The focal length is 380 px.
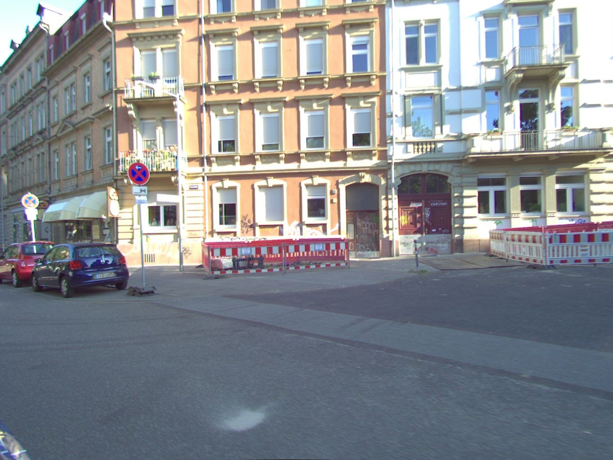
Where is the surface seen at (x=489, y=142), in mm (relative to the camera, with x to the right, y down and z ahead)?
(8326, -3890, 17733)

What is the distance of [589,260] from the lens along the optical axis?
1177cm

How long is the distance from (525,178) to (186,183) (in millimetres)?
16634

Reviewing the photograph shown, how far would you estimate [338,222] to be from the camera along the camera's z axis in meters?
18.2

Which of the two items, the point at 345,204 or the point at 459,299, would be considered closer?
the point at 459,299

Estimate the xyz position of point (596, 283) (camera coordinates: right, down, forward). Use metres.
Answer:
(6.65, 1.18, 9.06)

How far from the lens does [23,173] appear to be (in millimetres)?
29851

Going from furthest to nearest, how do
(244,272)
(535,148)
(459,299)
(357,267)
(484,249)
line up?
(535,148) → (484,249) → (357,267) → (244,272) → (459,299)

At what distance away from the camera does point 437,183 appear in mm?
21012

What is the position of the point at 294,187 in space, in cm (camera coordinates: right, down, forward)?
(-57, -199, 1834)

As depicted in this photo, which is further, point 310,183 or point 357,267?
point 310,183

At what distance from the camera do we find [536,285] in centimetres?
910

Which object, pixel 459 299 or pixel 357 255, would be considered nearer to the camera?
pixel 459 299

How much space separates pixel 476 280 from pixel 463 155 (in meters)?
8.97

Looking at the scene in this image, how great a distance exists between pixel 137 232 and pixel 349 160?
11.0 meters

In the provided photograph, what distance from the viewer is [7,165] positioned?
107ft

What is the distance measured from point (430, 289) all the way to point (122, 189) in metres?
15.8

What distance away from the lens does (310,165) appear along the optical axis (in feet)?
59.8

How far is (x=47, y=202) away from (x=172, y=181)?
13887mm

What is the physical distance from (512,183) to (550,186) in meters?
1.61

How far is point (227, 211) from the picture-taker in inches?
908

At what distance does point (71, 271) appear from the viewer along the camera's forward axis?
31.9ft

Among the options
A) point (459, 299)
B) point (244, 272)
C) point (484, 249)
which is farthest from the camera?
point (484, 249)
